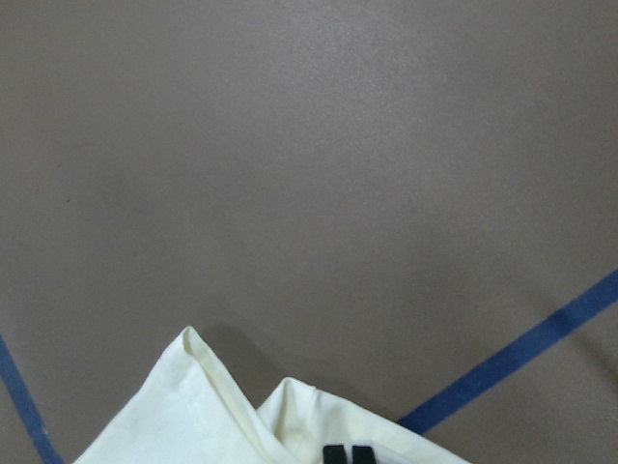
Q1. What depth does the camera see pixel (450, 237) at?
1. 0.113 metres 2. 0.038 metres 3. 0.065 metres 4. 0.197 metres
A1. 4

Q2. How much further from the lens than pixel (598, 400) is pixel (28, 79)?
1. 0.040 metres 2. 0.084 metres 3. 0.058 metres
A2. 2

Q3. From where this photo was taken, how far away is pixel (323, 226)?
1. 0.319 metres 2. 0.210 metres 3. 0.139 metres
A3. 2

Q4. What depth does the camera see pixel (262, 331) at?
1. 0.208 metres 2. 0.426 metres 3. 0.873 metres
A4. 1

